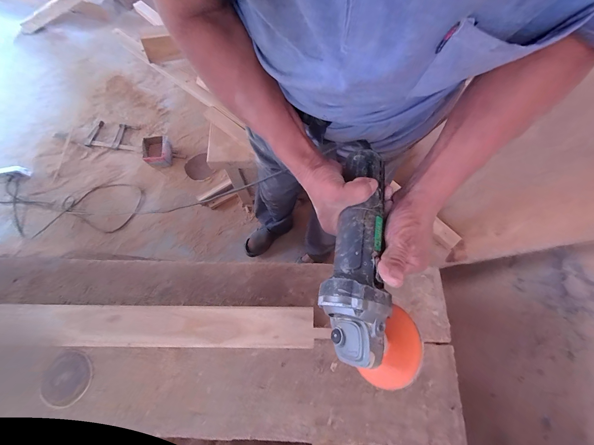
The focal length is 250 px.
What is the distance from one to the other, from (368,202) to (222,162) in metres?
0.708

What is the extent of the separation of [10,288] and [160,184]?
947 mm

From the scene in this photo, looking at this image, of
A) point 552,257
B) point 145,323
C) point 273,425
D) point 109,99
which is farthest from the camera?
point 109,99

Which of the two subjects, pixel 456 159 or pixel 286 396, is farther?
pixel 286 396

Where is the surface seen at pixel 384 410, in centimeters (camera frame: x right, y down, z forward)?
(16.1, 34.7, 46.6)

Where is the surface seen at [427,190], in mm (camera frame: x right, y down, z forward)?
(155, -38, 300)

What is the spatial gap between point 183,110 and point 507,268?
5.764 ft

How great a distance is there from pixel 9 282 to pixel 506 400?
129.9 centimetres

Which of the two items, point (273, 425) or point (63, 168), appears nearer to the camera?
point (273, 425)

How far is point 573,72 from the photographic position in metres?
0.246

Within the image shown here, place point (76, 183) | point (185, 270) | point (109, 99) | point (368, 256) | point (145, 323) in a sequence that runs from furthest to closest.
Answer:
1. point (109, 99)
2. point (76, 183)
3. point (185, 270)
4. point (145, 323)
5. point (368, 256)

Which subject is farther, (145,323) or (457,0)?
(145,323)

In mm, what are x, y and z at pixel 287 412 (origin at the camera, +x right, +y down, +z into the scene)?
(-17, 347, 459)

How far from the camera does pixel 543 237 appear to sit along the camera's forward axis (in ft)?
1.855

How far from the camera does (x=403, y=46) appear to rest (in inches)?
7.50

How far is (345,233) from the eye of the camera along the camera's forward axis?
30.5cm

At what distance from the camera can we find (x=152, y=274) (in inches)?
21.68

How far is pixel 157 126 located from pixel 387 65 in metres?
1.642

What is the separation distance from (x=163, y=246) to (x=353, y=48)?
1325 millimetres

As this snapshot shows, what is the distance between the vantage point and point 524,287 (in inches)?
27.69

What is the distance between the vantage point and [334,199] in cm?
29.4

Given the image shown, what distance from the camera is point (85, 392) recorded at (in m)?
0.471

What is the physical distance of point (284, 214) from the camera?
1086 millimetres
